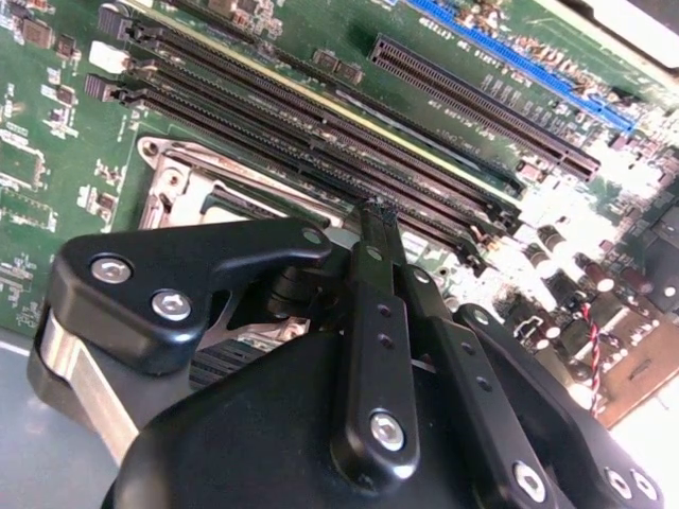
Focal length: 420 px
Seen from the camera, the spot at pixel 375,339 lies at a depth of 83 millimeters.
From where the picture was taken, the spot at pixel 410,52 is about 131 millimeters away.
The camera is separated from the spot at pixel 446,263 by 176 millimeters.
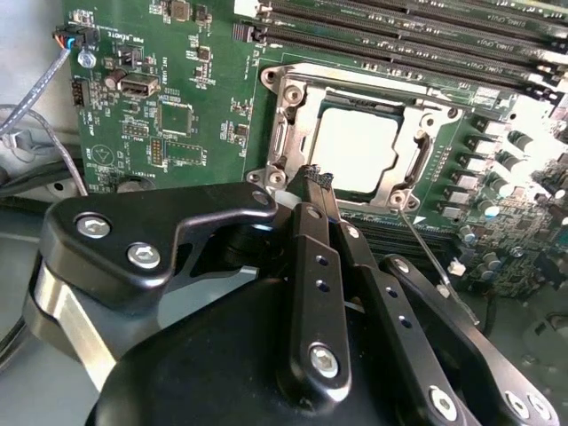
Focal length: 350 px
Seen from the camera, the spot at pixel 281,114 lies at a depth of 173 millimeters.
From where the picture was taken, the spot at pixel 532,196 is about 204 millimeters away.
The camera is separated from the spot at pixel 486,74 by 164 millimeters.
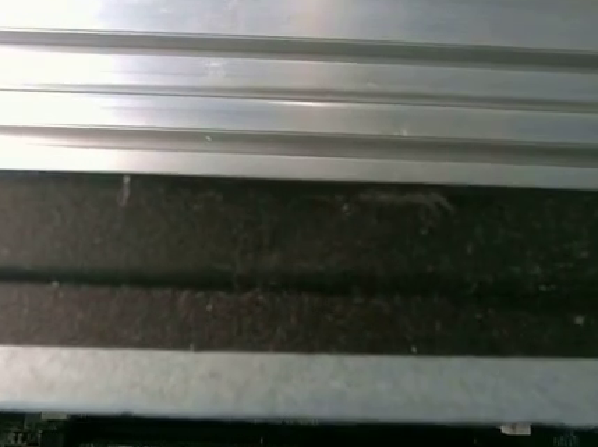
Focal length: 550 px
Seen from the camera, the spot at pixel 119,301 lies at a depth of 42 millimeters.
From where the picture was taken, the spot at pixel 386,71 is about 228 millimeters away.
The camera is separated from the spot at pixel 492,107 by 228 millimeters.
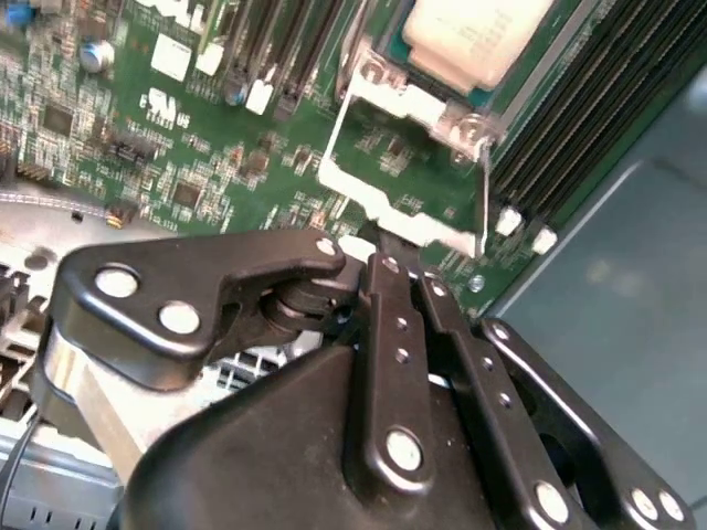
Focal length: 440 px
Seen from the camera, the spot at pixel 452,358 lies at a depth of 97 millimeters.
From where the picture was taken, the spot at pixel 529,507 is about 63 millimeters away.
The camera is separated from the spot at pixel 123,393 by 67 millimeters.
